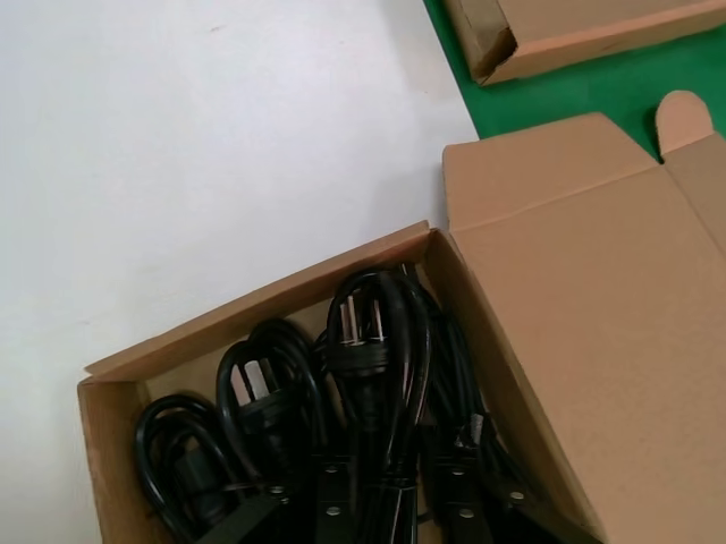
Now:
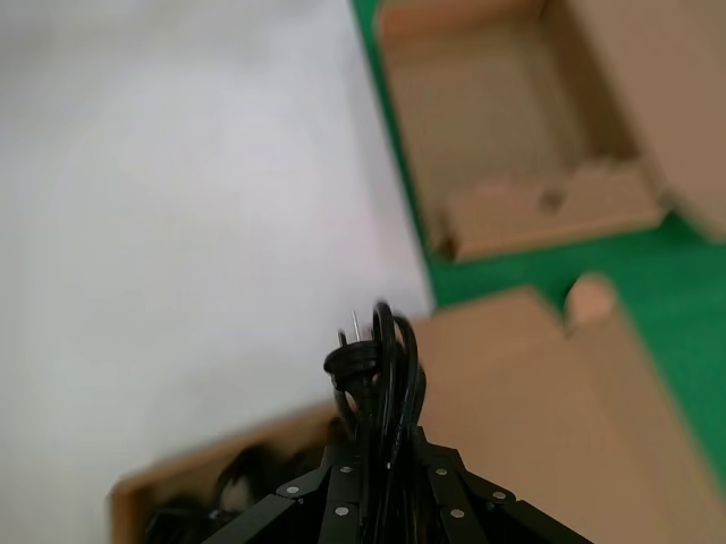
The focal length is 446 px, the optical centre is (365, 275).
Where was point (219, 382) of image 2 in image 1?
[213, 253]
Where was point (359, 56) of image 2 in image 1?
out of view
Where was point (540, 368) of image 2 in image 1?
[627, 201]
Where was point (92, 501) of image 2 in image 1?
[66, 410]
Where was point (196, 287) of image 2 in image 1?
[172, 140]
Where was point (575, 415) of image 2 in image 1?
[678, 255]
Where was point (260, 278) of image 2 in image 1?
[253, 123]
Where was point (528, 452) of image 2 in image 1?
[624, 302]
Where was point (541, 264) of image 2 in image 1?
[611, 83]
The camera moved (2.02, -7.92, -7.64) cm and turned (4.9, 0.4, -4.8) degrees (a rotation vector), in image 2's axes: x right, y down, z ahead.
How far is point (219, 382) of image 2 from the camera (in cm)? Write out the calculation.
In image 1: (213, 253)
Lens distortion: small
Corrected for the turn = (213, 253) rotated by (-4.9, -0.4, 4.8) degrees = (211, 278)
Disparity in y = 278 − 382 = -104 px
Pixels from centre = 278 − 275 = 3 px
Depth = (focal length × move down − pixels from centre × move ahead) ÷ disparity = (446 × (-7.92) − 3 × (-7.64)) ÷ (-104) = (-3532.32 − (-22.92)) ÷ (-104) = -3509.4 ÷ (-104) = 33.7 cm
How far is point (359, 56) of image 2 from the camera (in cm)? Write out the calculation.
In image 1: out of view, so can't triangulate
Estimated depth ≈ 44.5 cm
